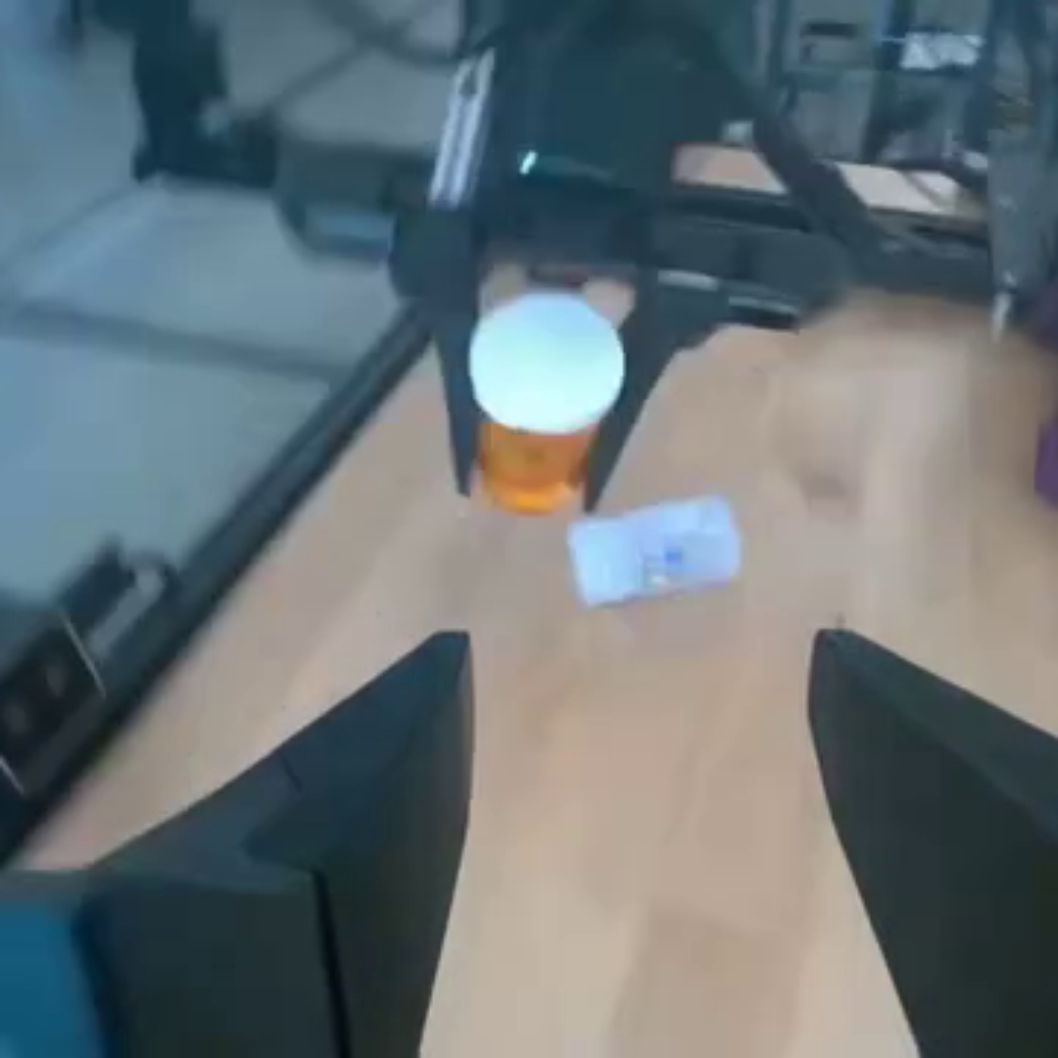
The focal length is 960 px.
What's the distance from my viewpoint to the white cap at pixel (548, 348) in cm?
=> The distance between the lens and the white cap at pixel (548, 348) is 27.5 cm.
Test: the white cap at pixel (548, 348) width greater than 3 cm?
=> Yes.
